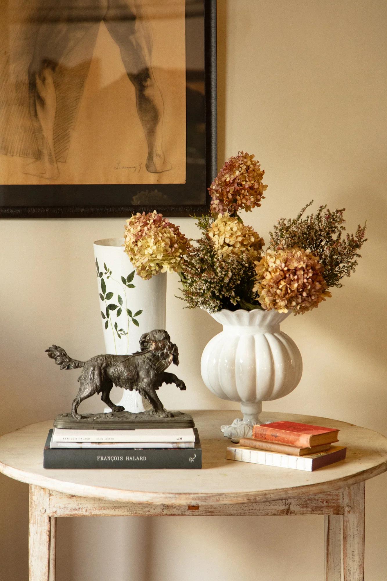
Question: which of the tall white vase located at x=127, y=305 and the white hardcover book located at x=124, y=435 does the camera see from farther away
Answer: tall white vase

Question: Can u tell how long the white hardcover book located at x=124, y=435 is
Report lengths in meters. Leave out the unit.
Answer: 0.269

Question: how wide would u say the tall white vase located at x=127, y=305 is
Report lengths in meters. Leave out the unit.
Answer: 0.149

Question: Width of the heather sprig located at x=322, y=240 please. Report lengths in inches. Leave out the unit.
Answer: 7.4

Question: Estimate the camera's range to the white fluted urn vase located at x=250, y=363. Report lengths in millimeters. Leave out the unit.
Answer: 1778

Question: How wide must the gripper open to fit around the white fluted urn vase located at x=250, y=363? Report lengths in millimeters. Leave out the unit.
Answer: 210

